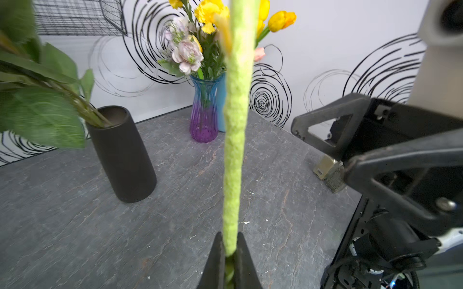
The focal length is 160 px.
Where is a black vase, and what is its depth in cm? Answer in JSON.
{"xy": [119, 147], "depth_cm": 30.3}
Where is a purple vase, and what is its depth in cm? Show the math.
Position in the image: (203, 123)
Opposite edges: (205, 142), (206, 80)
Apparent size = √((206 - 205)² + (142 - 80)²) = 62 px
Physical size ≈ 20.8 cm
Distance from the camera = focal length × physical size / apparent size = 160 × 20.8 / 62 = 53.7 cm
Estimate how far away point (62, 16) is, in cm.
39.3
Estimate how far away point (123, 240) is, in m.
0.35
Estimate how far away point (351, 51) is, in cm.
50.3
